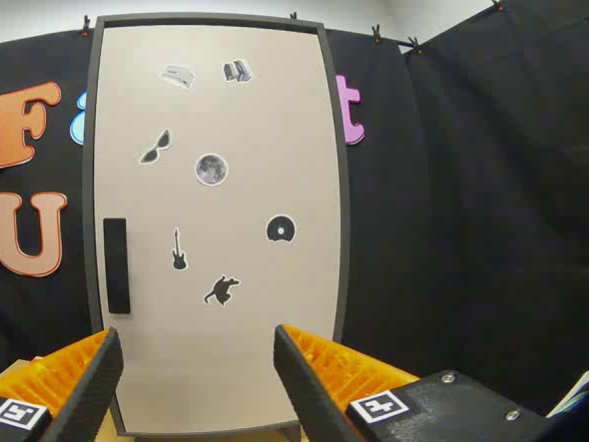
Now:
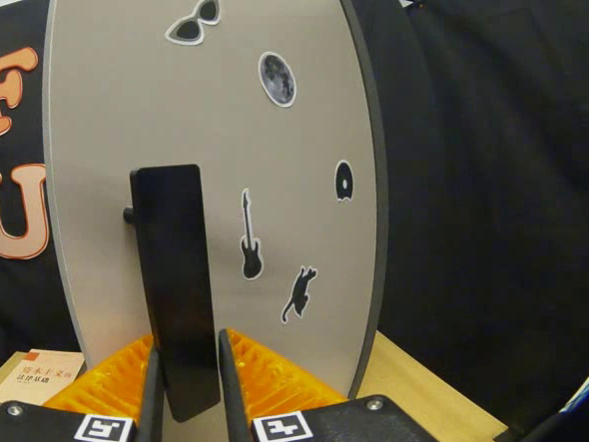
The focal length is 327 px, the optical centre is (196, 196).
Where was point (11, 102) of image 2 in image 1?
[35, 133]
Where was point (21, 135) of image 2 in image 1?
[42, 164]
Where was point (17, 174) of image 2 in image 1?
[37, 200]
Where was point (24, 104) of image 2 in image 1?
[46, 136]
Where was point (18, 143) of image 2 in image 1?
[39, 171]
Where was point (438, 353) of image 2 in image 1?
hidden
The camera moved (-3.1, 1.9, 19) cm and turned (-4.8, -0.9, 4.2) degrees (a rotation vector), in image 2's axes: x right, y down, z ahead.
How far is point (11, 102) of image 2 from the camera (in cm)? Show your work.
In image 1: (35, 133)
Lens distortion: too large to triangulate
Depth by eye ≈ 77.4 cm
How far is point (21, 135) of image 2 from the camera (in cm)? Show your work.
In image 1: (42, 164)
Lens distortion: too large to triangulate
Depth by eye ≈ 77.7 cm
